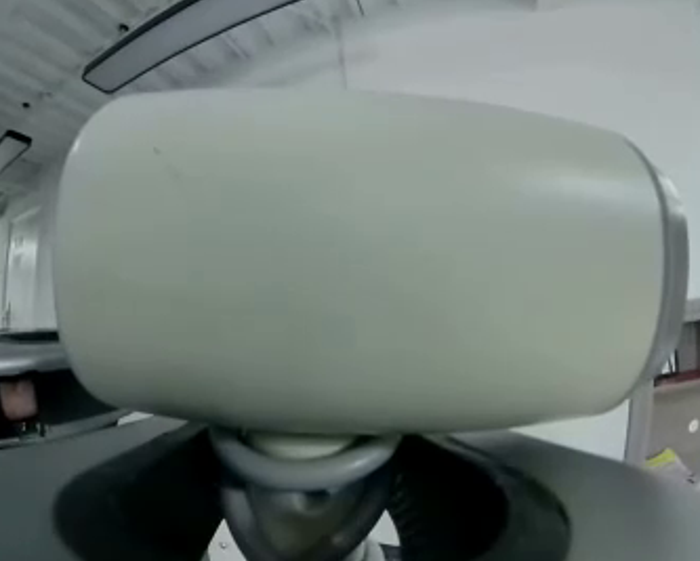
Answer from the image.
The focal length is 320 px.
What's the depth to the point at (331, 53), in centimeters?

around 133.4 centimeters

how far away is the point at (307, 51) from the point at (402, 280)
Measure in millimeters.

around 1775 millimeters

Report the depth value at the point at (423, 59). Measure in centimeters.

around 121.1 centimeters

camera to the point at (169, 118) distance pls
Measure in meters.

around 0.044 meters

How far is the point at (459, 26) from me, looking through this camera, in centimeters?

around 116.7 centimeters

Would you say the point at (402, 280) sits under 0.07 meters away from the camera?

yes

